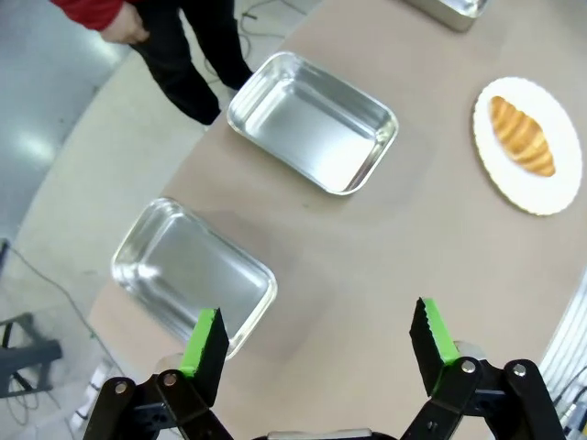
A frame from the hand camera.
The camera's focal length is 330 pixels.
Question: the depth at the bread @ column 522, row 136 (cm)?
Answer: 37.6

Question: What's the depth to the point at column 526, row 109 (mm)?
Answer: 413

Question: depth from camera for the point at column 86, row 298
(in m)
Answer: 1.310

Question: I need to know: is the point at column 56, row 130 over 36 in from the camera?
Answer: Yes

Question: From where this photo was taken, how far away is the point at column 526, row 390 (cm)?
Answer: 7.3

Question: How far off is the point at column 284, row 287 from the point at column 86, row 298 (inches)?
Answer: 52.5

